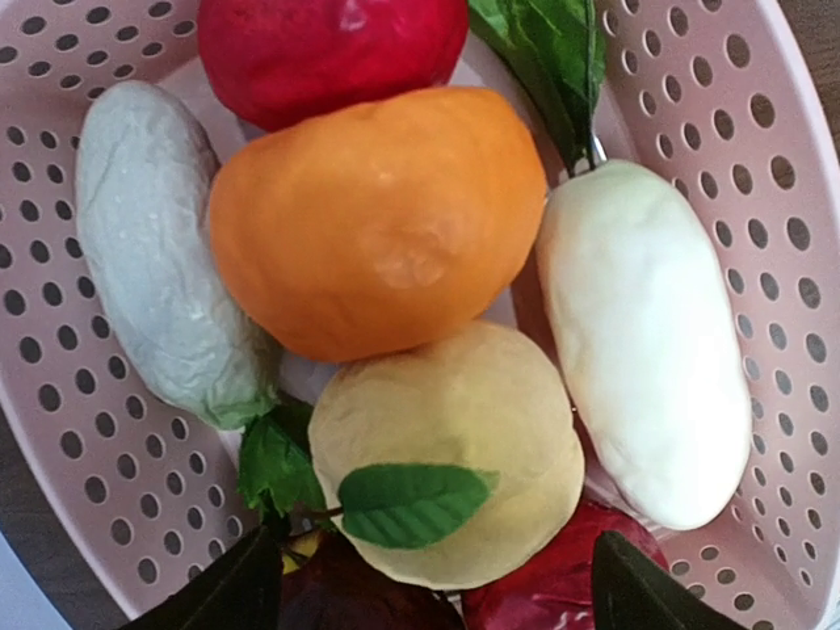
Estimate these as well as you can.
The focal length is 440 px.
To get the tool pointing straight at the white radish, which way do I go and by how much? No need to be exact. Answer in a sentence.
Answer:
It needs 0.05 m right and 0.04 m up.
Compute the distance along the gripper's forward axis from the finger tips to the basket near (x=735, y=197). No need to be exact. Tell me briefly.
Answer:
0.04 m forward.
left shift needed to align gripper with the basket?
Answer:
no
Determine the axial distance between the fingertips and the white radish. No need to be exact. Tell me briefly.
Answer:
About 0.03 m, forward only.
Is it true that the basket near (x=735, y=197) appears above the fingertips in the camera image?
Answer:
Yes.
